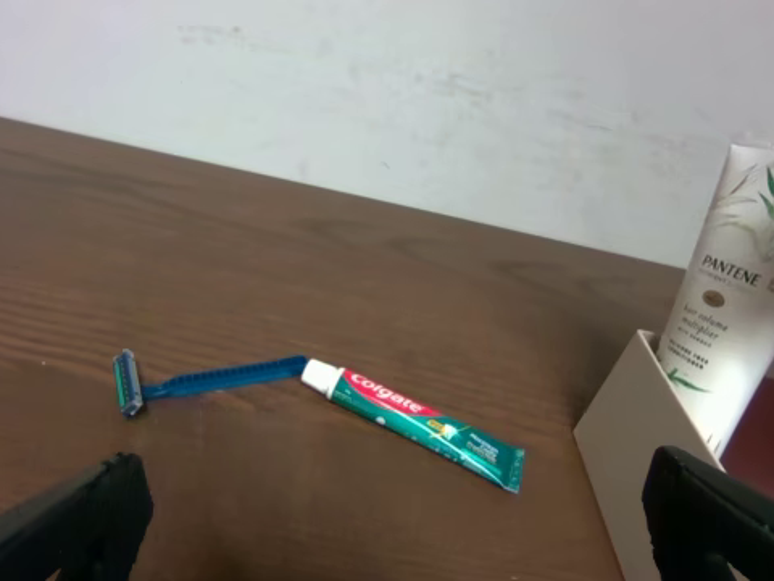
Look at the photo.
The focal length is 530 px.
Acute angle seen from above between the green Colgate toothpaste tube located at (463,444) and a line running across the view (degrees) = 16
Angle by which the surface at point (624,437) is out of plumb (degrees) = 1
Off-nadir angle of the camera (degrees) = 58
